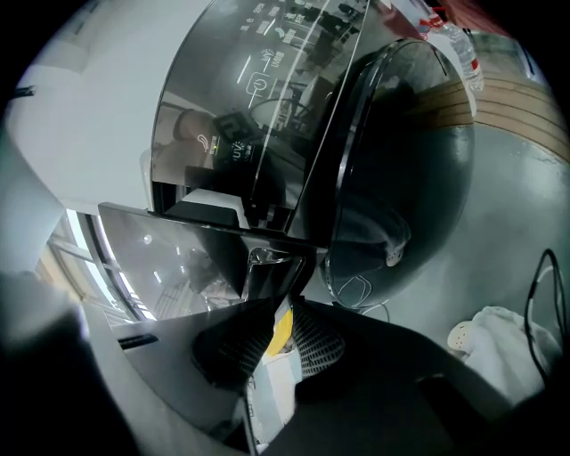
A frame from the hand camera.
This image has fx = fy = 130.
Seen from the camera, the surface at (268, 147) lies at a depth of 9.0 centimeters.
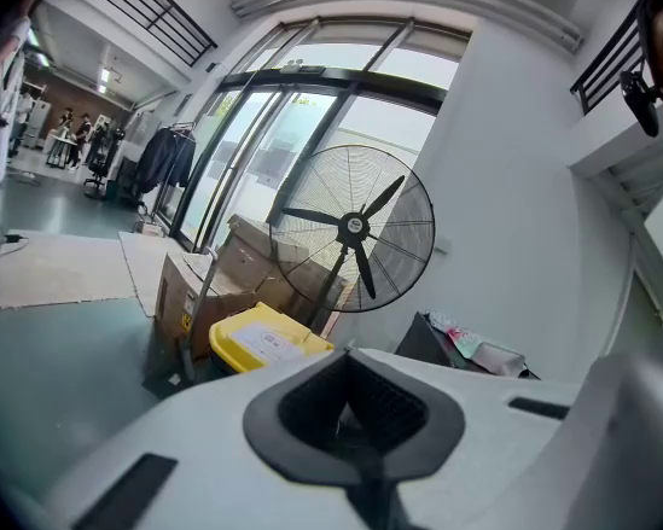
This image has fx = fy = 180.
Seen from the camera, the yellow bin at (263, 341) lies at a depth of 56.7 centimeters.
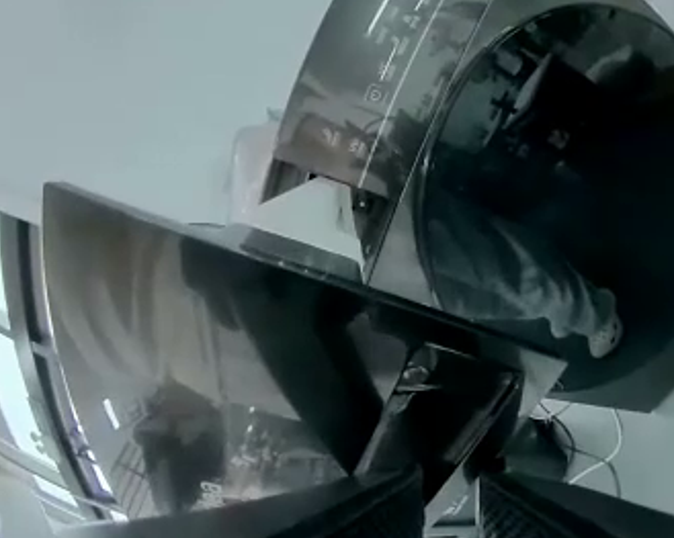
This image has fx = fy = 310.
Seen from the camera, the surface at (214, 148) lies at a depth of 109.2 centimeters.
